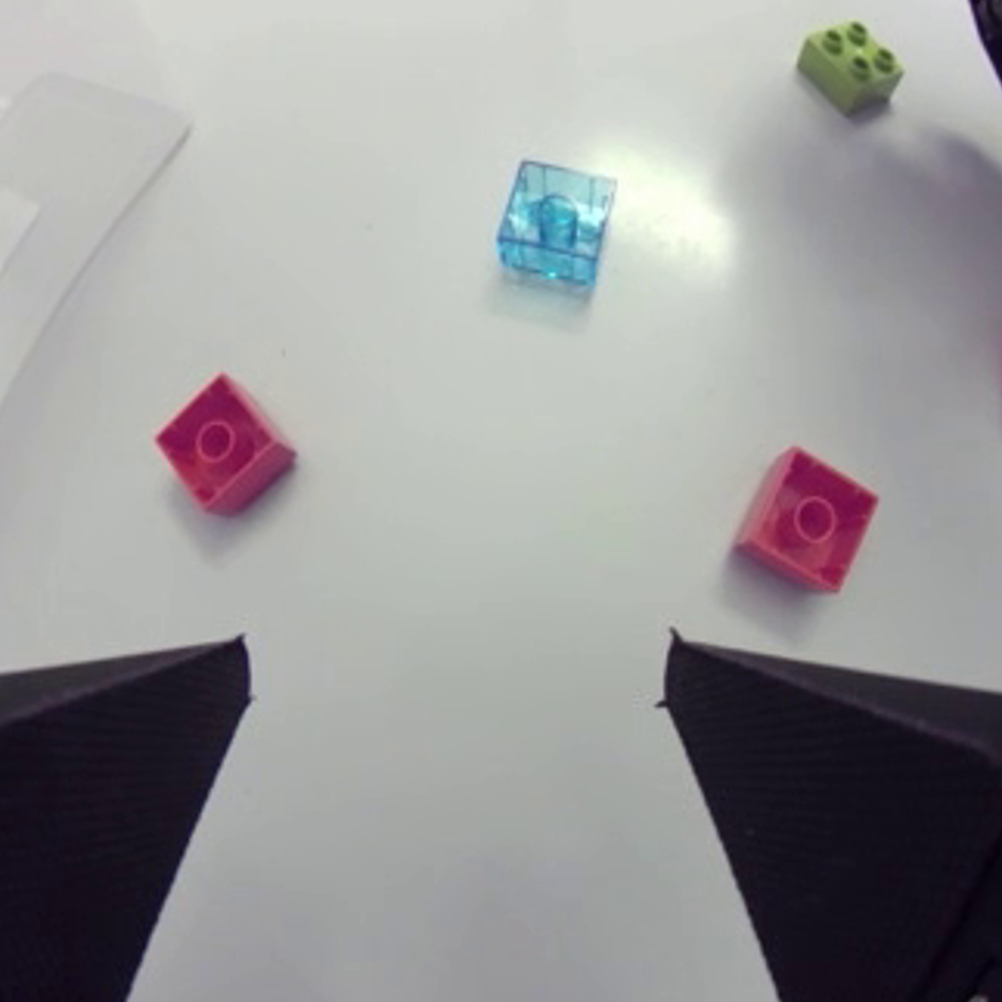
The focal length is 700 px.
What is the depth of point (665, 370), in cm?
21.6
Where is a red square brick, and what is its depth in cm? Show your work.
Location: (228, 445)
Edges: (183, 485), (261, 414)
Size in the image = sqrt((261 - 183)^2 + (485 - 414)^2) = 105 px
Actual size ≈ 3.4 cm
Distance = focal length * actual size / size in the image = 700 * 3.4 / 105 = 22.7 cm
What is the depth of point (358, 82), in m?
0.253
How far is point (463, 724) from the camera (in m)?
0.205
